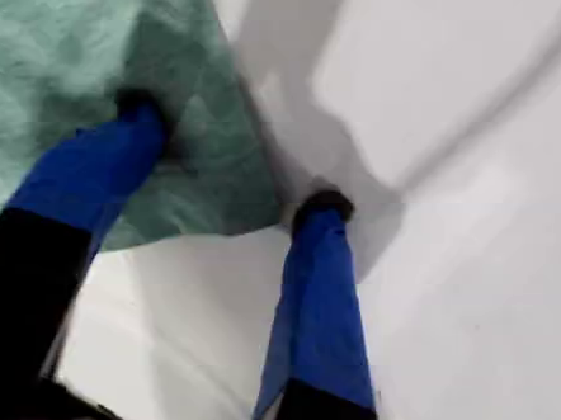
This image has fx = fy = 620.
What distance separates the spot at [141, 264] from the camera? 20.5 cm
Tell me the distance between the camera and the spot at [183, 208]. 18.6 cm
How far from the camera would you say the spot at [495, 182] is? 16.0 cm
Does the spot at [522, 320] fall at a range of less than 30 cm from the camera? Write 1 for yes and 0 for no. 1
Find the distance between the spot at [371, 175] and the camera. 16.6 cm
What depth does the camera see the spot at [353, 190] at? 17.1 cm
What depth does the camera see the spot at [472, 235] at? 16.8 cm
